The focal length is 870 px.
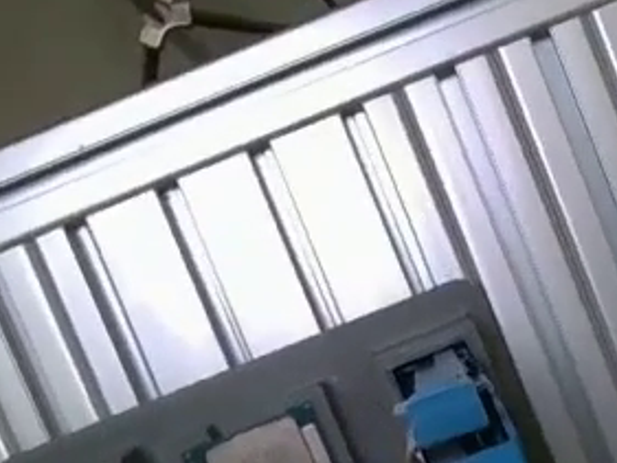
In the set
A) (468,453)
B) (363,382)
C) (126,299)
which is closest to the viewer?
(468,453)

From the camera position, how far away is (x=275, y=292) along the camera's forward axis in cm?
34.4

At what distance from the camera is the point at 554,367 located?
332mm

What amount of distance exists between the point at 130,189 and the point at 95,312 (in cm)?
5.0

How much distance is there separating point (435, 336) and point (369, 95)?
0.320ft

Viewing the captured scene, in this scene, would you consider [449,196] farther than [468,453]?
Yes

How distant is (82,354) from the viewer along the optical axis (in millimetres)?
352

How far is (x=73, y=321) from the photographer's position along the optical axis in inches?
13.90

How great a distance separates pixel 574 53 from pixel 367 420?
0.163 metres

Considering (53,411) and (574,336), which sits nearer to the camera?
(574,336)

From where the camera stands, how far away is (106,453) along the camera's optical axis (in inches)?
13.37

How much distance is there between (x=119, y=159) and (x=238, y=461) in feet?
0.413

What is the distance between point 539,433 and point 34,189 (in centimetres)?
21.9

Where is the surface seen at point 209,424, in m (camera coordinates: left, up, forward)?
(0.038, -0.074, 0.334)

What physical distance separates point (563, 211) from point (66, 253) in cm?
19.5

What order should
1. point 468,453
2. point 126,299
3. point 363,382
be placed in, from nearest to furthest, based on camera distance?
1. point 468,453
2. point 363,382
3. point 126,299

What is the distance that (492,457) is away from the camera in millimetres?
181

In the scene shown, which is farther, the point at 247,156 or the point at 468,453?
the point at 247,156

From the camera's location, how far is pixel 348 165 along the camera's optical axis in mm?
345

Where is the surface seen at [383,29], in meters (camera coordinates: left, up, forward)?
(-0.030, 0.077, 0.346)

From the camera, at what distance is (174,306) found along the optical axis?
0.348m

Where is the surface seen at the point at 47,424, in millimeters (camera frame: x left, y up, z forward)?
(103, -77, 353)

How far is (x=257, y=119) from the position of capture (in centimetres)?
34.8
